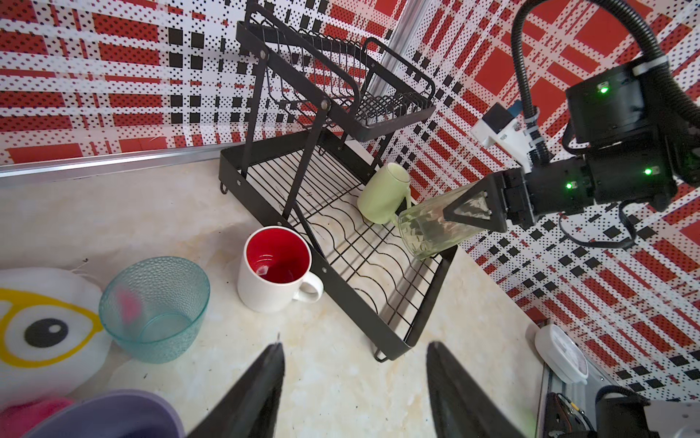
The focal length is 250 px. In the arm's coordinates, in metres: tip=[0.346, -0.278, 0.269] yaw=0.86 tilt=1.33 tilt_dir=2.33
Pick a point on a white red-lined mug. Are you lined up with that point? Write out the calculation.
White red-lined mug: pixel (263, 262)
Spot straight below the gripper: below the image
Error right in the image ≈ -0.047 m
Error up in the image ≈ 0.191 m
Image right, in the arm's axes = (cos(yaw), sin(yaw)) = (cos(0.86), sin(0.86)) = (0.652, 0.758)
Image up, in the arm's axes = (-sin(yaw), cos(yaw)) = (-0.758, 0.652)
Move = error right × image right + error up × image up = -0.047 × (0.652, 0.758) + 0.191 × (-0.758, 0.652) = (-0.175, 0.089) m
Goal = tip + move = (0.346, -0.278) + (-0.175, 0.089) = (0.171, -0.189) m
Distance to move = √((-0.175)² + 0.089²) = 0.196 m
Lined up (within 0.02 m)? 0.196 ≥ 0.02, so no
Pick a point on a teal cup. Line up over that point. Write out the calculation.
Teal cup: pixel (154, 300)
Spot straight below the gripper: below the image
Error right in the image ≈ -0.143 m
Error up in the image ≈ 0.104 m
Image right, in the arm's axes = (cos(yaw), sin(yaw)) = (cos(0.86), sin(0.86)) = (0.652, 0.758)
Image up, in the arm's axes = (-sin(yaw), cos(yaw)) = (-0.758, 0.652)
Move = error right × image right + error up × image up = -0.143 × (0.652, 0.758) + 0.104 × (-0.758, 0.652) = (-0.172, -0.041) m
Goal = tip + move = (0.346, -0.278) + (-0.172, -0.041) = (0.174, -0.319) m
Distance to move = √((-0.172)² + (-0.041)²) = 0.177 m
Already lined up (within 0.02 m)? 0.177 ≥ 0.02, so no
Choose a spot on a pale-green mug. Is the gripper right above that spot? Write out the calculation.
Pale-green mug: pixel (387, 189)
Spot straight below the gripper: below the image
Error right in the image ≈ 0.133 m
Error up in the image ≈ 0.356 m
Image right, in the arm's axes = (cos(yaw), sin(yaw)) = (cos(0.86), sin(0.86)) = (0.652, 0.758)
Image up, in the arm's axes = (-sin(yaw), cos(yaw)) = (-0.758, 0.652)
Move = error right × image right + error up × image up = 0.133 × (0.652, 0.758) + 0.356 × (-0.758, 0.652) = (-0.183, 0.333) m
Goal = tip + move = (0.346, -0.278) + (-0.183, 0.333) = (0.163, 0.055) m
Distance to move = √((-0.183)² + 0.333²) = 0.380 m
Lined up (within 0.02 m)? 0.380 ≥ 0.02, so no
